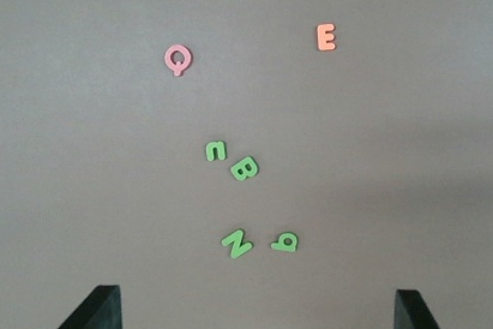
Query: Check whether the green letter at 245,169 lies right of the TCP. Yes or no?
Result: No
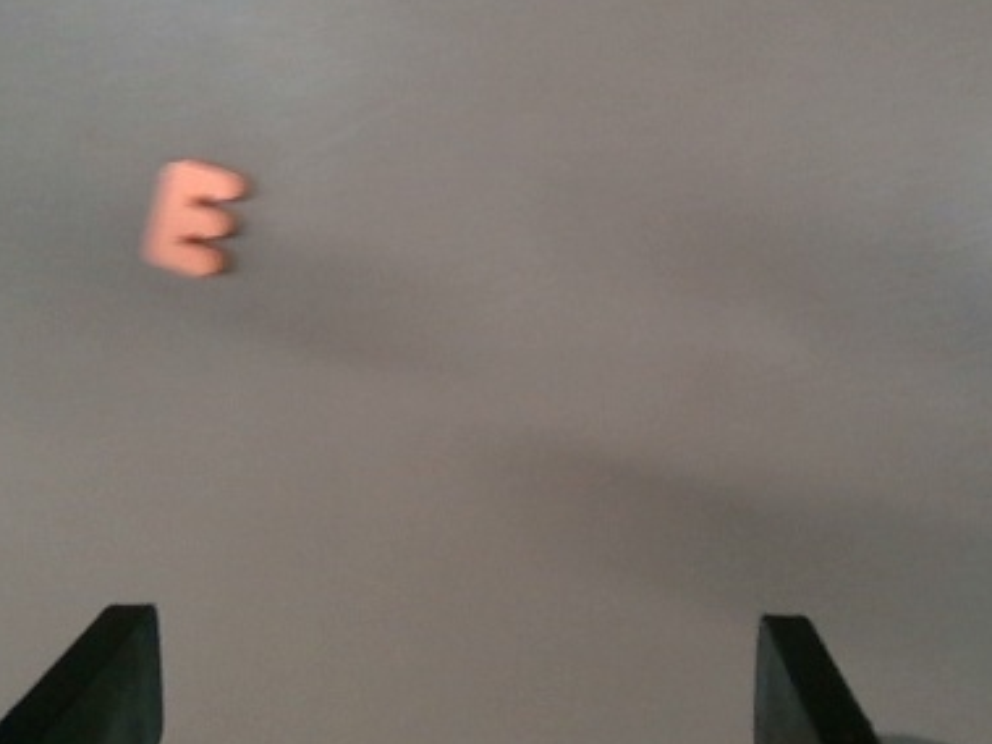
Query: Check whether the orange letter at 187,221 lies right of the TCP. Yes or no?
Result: No
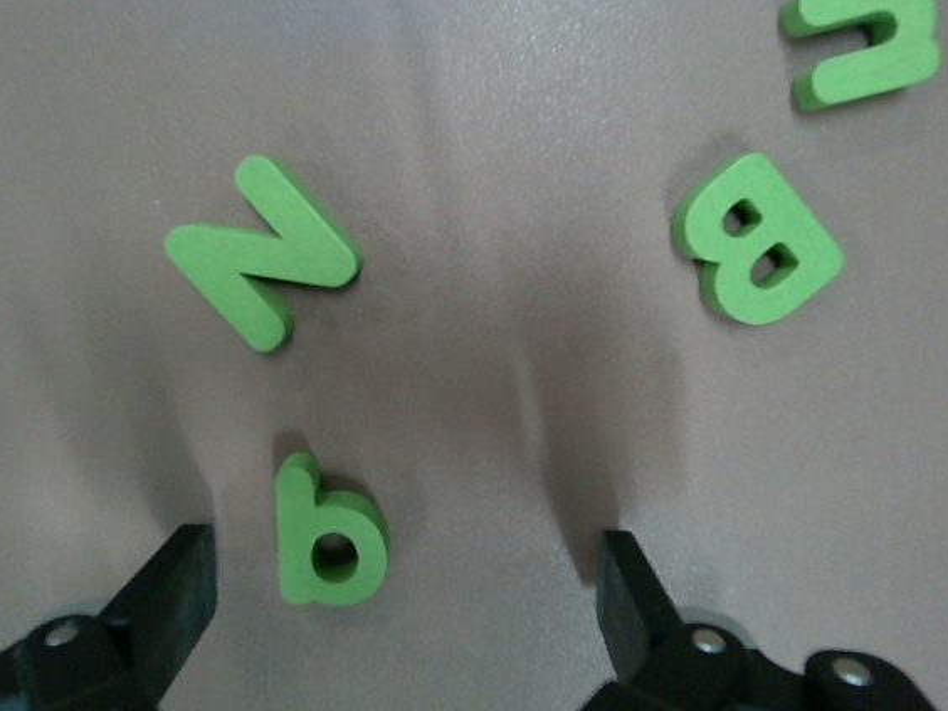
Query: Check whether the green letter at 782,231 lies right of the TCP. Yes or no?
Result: Yes
